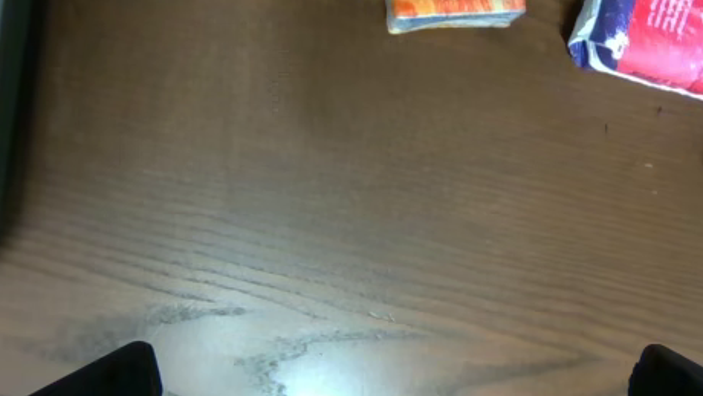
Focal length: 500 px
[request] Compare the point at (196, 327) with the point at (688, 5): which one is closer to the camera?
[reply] point at (688, 5)
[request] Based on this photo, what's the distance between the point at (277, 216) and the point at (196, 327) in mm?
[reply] 80
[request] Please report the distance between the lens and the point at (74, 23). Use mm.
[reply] 275
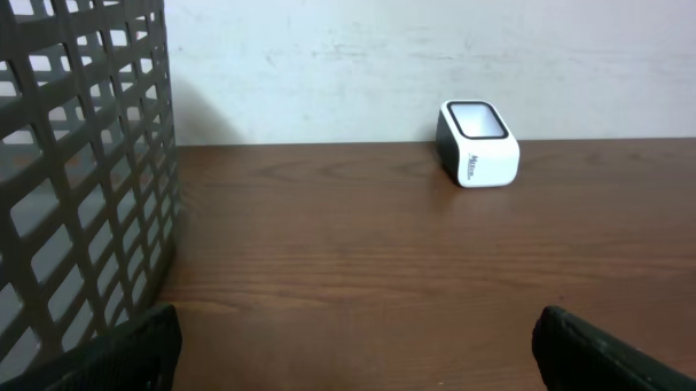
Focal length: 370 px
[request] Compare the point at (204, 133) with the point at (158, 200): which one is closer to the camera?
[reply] point at (158, 200)
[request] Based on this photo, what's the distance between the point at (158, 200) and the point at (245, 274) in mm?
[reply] 104
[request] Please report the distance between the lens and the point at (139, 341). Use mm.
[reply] 81
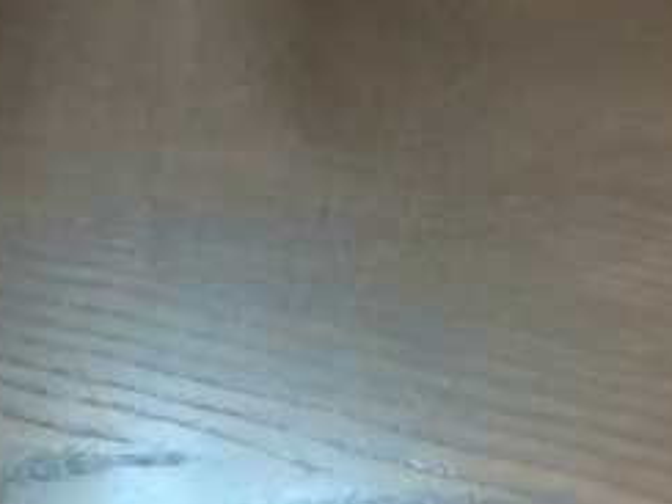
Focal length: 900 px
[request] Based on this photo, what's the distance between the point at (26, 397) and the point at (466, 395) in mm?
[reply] 137
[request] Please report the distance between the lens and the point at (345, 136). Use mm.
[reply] 285
